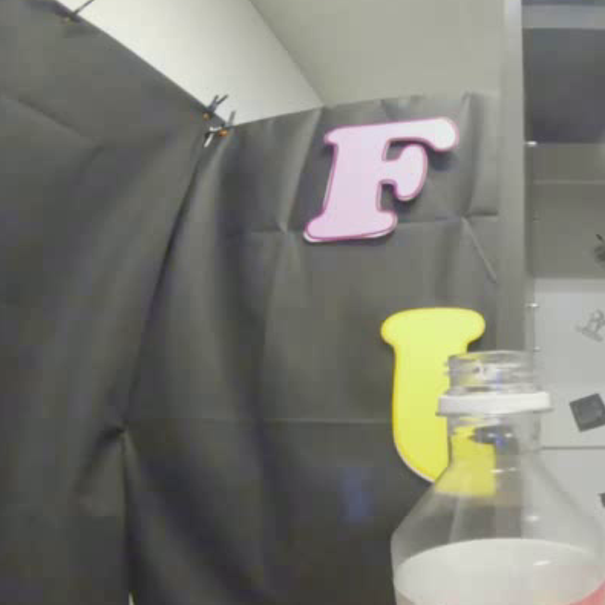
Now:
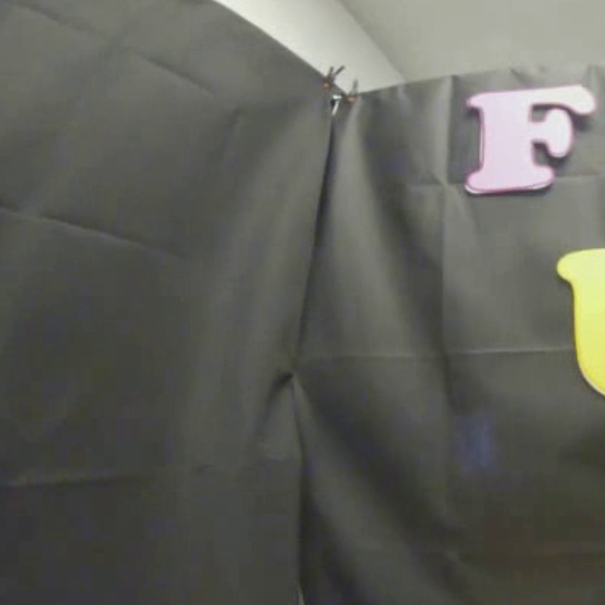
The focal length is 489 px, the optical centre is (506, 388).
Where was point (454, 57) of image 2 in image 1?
[368, 84]
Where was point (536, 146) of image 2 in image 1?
[384, 187]
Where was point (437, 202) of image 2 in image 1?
[273, 251]
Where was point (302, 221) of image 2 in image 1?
[147, 267]
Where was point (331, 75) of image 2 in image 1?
[212, 106]
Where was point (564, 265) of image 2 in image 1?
[388, 326]
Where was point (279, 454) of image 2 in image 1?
[109, 510]
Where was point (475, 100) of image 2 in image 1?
[333, 135]
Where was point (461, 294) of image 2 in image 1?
[281, 354]
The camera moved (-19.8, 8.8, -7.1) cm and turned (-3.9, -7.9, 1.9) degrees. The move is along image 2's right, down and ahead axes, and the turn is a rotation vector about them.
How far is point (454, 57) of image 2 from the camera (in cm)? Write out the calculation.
In image 1: (368, 84)
Lens distortion: too large to triangulate
Estimated depth ≈ 221.1 cm
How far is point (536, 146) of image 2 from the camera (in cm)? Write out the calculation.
In image 1: (384, 187)
Lens distortion: too large to triangulate
Estimated depth ≈ 94.0 cm
